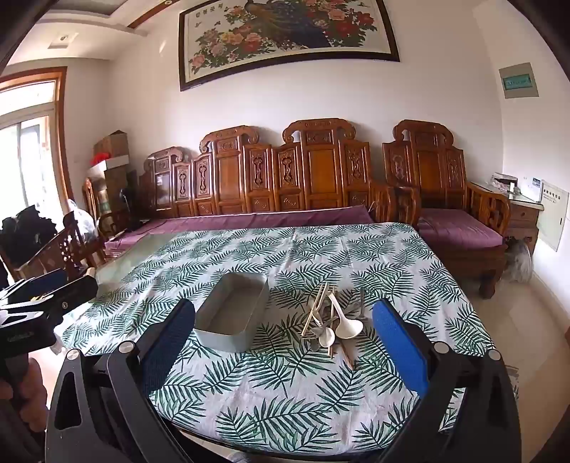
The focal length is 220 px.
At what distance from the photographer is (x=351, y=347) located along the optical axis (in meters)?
0.363

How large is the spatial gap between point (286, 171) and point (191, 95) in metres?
1.122

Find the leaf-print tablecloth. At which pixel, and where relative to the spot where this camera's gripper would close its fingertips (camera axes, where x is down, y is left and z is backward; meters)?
(285, 392), offset (0.209, -0.002, -0.164)

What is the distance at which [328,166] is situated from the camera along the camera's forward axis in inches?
57.15

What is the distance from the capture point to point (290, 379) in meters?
0.316

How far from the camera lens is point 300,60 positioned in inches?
47.75

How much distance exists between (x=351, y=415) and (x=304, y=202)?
1.408 meters

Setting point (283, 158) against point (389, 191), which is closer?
point (389, 191)

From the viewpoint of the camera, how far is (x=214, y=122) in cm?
154.7

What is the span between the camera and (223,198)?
1.666 meters

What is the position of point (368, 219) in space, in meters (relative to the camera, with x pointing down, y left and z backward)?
(-0.125, -0.497, -1.223)

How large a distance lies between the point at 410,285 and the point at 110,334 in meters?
0.799

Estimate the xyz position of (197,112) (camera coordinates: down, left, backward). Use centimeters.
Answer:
(-109.1, 73.1, -153.1)

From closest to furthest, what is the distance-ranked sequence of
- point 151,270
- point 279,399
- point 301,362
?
point 279,399, point 301,362, point 151,270

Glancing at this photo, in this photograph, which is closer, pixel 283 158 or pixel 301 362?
pixel 301 362

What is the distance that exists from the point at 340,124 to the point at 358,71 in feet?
1.583

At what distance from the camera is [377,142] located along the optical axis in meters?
1.376

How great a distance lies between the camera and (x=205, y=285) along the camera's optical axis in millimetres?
602

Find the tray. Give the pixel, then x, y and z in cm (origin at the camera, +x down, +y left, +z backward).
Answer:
(232, 313), at (17.2, 12.1, -48.5)
